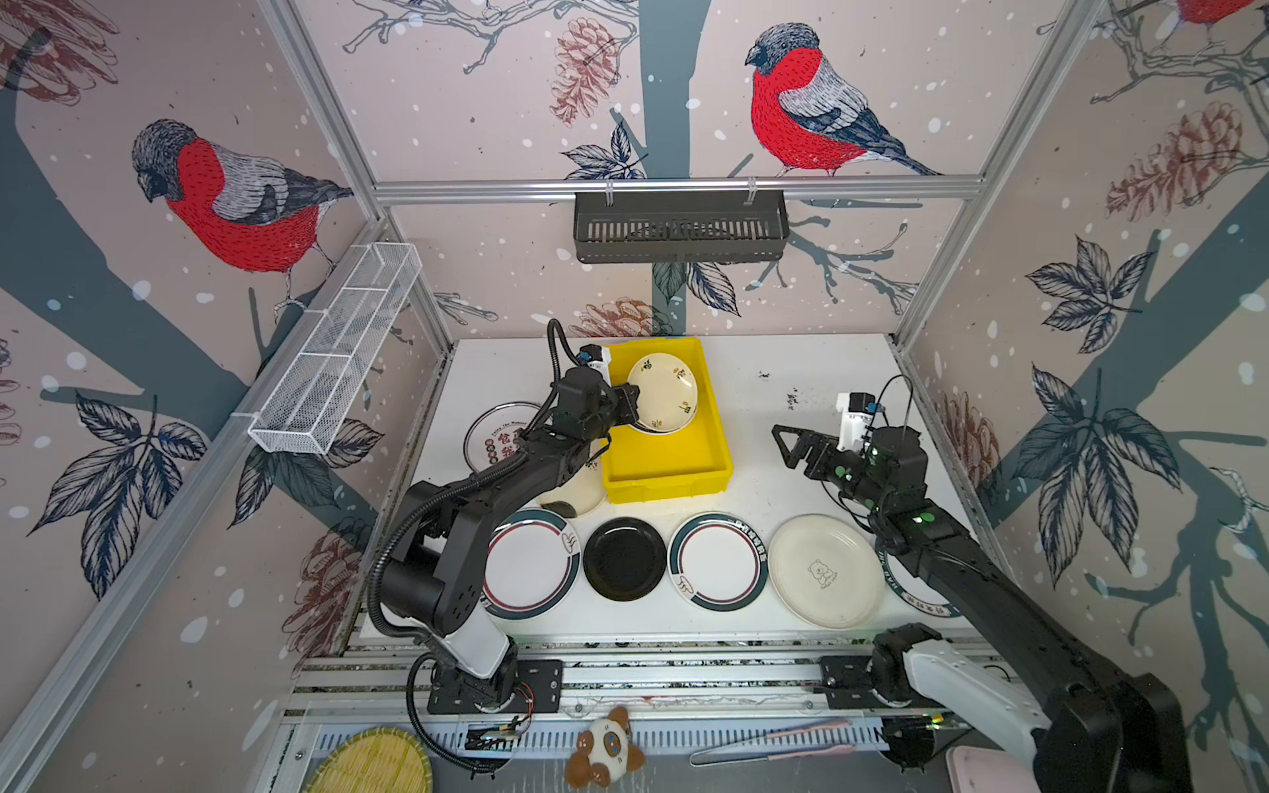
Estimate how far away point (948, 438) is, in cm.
110.9
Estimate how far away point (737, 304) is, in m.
1.23
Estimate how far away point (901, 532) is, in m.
0.59
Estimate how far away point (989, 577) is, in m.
0.51
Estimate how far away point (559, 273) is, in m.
1.14
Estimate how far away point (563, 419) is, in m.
0.72
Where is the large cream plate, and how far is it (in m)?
(827, 568), 0.863 m
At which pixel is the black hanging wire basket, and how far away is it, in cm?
(631, 226), 97.6 cm
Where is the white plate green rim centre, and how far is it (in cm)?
(717, 561), 86.5 cm
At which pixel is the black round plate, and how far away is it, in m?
(624, 558), 0.865 m
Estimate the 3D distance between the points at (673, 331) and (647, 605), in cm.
69.7
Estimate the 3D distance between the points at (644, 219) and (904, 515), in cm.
70.6
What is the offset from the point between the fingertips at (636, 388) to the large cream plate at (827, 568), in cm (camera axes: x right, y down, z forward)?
34.4, 32.2, -5.1
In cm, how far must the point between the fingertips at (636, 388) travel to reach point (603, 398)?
11.8
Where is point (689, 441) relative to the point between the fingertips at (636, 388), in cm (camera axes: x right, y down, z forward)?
11.1, 11.6, 12.3
